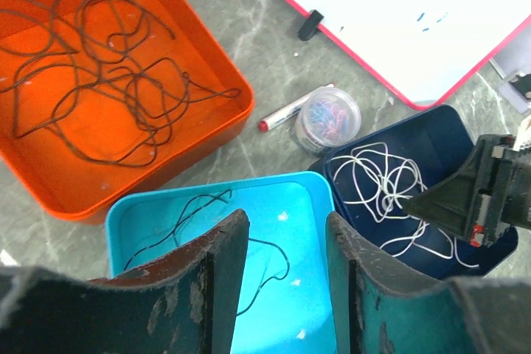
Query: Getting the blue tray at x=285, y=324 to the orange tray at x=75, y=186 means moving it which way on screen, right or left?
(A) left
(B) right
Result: A
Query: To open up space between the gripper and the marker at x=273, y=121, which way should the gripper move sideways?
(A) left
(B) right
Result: B
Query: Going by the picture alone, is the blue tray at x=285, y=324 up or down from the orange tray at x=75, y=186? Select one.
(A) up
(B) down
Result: B
